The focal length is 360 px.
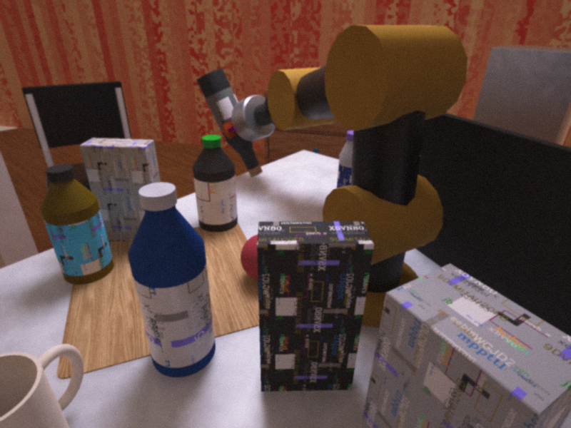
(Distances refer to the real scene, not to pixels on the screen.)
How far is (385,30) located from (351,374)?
324 millimetres

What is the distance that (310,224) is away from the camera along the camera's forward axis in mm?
310

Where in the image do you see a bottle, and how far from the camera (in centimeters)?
(172, 285), 32.2 centimeters

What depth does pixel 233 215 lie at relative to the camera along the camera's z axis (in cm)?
63.5

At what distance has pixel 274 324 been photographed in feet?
1.058

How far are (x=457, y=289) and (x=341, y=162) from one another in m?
0.459

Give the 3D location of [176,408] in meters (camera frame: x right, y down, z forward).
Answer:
(-0.104, 0.187, 0.350)

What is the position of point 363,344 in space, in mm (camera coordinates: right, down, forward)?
(90, 151, 421)

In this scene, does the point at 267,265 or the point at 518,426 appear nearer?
the point at 518,426

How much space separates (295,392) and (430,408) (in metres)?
0.164

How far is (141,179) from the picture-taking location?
1.788 ft

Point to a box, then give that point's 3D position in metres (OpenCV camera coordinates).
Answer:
[311, 302], at (0.022, 0.076, 0.312)

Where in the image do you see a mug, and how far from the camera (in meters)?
(41, 394), 0.270 meters

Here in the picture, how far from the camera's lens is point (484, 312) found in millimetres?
231

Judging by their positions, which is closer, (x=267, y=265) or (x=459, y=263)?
(x=267, y=265)

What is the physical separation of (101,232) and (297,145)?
1354 millimetres

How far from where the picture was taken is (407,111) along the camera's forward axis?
0.351m

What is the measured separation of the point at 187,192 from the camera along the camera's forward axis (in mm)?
2678

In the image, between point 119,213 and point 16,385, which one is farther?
point 119,213

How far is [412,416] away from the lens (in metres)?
0.253
